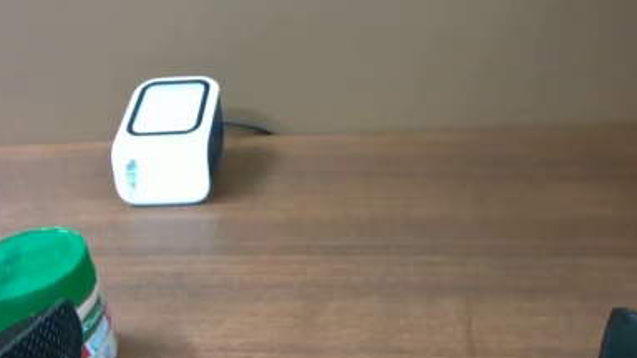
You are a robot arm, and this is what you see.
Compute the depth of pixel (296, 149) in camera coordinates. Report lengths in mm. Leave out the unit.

607

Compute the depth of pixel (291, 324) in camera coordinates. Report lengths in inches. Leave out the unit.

14.7

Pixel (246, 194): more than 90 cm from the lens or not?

nope

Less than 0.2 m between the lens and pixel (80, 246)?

nope

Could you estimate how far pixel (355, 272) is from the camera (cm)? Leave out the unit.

41.5

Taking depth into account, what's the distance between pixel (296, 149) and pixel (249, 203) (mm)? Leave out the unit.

115

